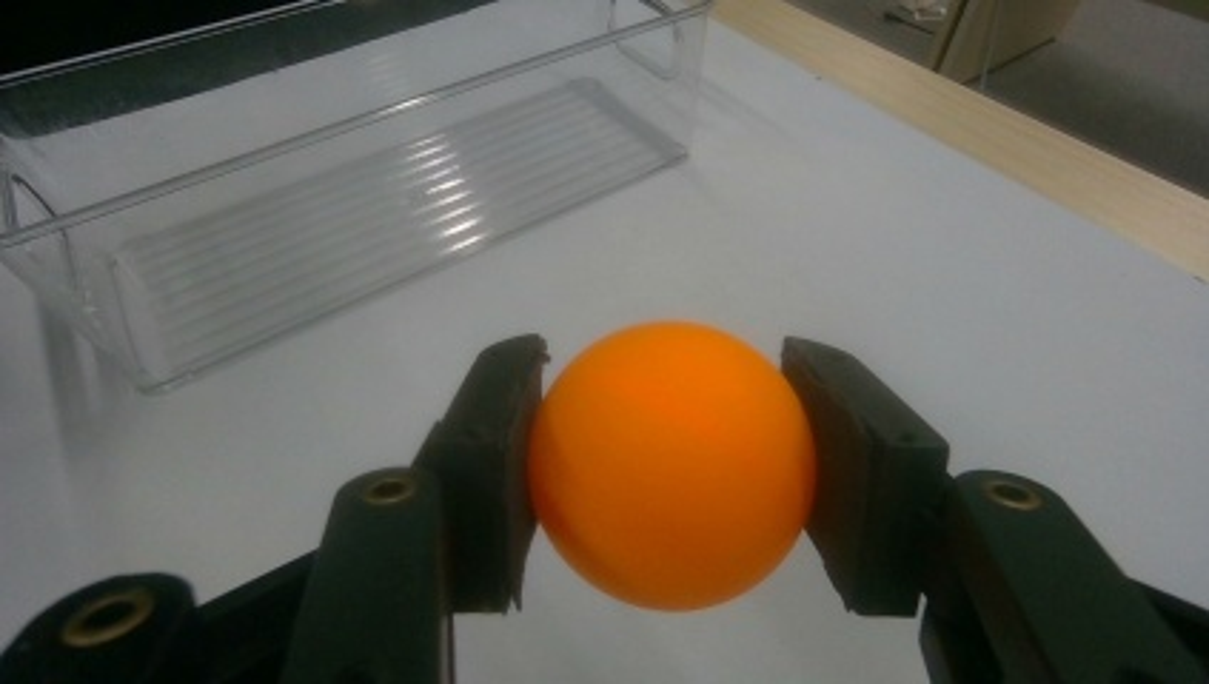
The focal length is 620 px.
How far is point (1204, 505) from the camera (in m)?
0.19
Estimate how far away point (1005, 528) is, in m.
0.06
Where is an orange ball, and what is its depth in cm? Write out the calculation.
Position in the image: (668, 440)
Opposite edges: (671, 323), (671, 608)
Size in pixels = 608 - 323 = 285 px
Physical size ≈ 3.6 cm
Distance from the camera = focal length · physical size / size in pixels = 620 · 3.6 / 285 = 7.8 cm
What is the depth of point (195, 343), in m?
0.23
